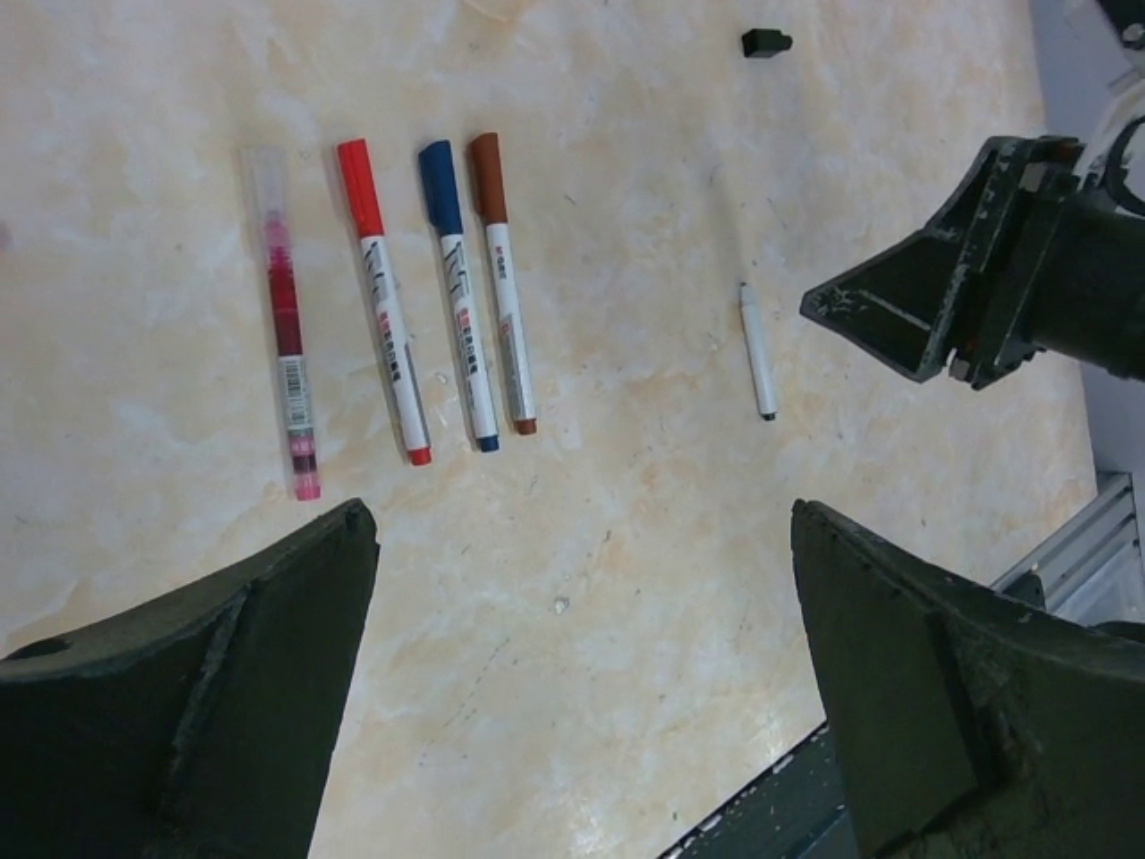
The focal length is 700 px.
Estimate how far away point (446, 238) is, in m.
0.313
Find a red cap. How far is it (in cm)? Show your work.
Pixel: (351, 153)
Edges: (350, 142), (369, 235)
Apparent size = √((369 - 350)² + (235 - 142)²) = 95 px
Actual size ≈ 3.8 cm
Distance = focal length × actual size / apparent size = 700 × 3.8 / 95 = 28.0 cm
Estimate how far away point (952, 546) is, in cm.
54.5
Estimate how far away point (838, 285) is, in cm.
33.6
